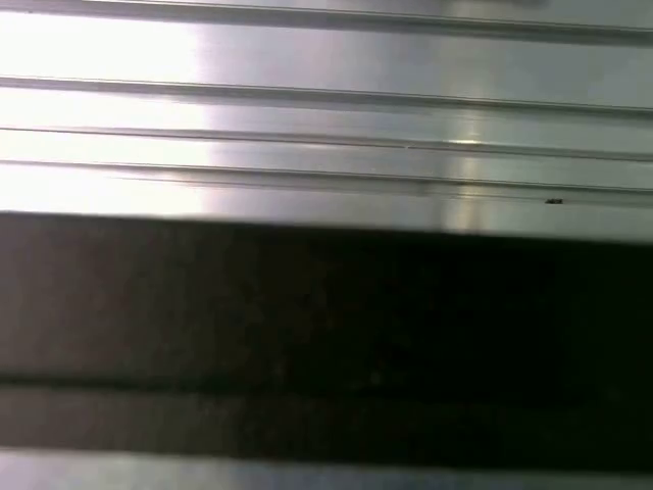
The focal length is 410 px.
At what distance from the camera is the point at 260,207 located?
7.86 inches

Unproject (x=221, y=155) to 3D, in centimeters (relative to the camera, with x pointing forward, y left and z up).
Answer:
(20.0, 5.1, 4.6)

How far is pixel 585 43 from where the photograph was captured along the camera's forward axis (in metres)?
0.200

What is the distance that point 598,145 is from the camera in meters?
0.202

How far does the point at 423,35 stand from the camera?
199 mm

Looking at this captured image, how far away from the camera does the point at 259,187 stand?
20.1 cm

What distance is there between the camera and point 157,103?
19.9cm

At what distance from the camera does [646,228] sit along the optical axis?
20.0 cm

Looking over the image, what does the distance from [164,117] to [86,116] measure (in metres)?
0.039

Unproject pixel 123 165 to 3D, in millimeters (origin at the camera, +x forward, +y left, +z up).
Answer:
(199, 99, 41)

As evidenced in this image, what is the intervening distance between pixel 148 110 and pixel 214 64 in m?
0.040

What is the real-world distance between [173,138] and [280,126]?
53 millimetres

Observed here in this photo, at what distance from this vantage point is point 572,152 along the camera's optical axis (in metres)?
0.202

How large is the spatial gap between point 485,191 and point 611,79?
8.5 centimetres

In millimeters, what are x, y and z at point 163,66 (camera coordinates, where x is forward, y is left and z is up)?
(198, 79, 90)

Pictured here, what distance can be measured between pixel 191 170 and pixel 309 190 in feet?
0.196

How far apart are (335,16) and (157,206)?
0.128 m

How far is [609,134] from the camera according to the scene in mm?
202
